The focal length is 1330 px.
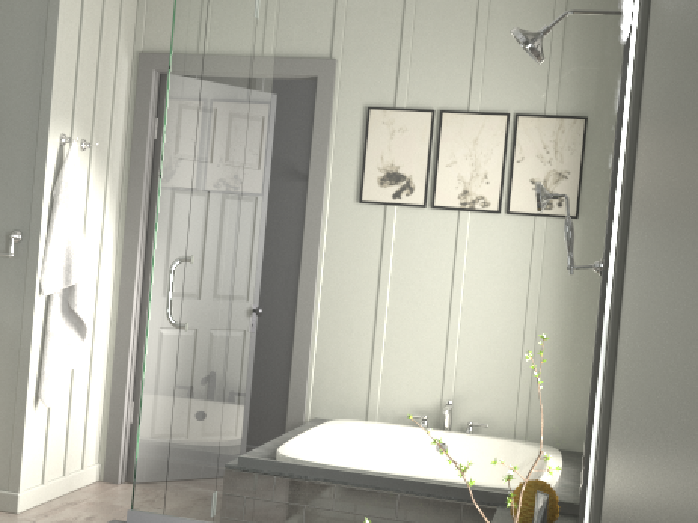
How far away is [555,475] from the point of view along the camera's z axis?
137 inches

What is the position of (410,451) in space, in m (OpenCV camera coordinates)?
(0.16, 0.49, 3.55)

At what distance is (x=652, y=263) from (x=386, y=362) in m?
2.53

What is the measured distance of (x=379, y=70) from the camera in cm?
357

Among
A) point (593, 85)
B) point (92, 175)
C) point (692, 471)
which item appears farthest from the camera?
point (92, 175)

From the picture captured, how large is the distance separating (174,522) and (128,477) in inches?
126

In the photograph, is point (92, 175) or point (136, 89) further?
point (136, 89)

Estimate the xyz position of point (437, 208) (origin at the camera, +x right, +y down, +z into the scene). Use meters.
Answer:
(0.22, -0.14, 3.54)

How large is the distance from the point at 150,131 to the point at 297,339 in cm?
332

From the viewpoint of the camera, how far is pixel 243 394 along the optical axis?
363 cm

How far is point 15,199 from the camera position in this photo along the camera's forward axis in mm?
5718

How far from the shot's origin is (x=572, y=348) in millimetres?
3482

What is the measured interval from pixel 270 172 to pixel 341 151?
0.20 metres

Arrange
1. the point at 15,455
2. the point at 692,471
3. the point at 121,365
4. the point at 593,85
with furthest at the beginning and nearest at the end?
the point at 121,365
the point at 15,455
the point at 593,85
the point at 692,471

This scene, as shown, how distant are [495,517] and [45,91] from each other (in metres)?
3.09

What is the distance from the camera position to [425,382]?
139 inches

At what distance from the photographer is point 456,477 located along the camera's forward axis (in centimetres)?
353

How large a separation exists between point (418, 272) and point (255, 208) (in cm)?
47

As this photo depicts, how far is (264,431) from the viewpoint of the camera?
142 inches

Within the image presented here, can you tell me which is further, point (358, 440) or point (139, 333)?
point (139, 333)

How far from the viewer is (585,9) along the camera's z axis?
3.49m

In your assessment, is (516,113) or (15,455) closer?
(516,113)

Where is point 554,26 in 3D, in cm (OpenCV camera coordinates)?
(50, -59, 350)
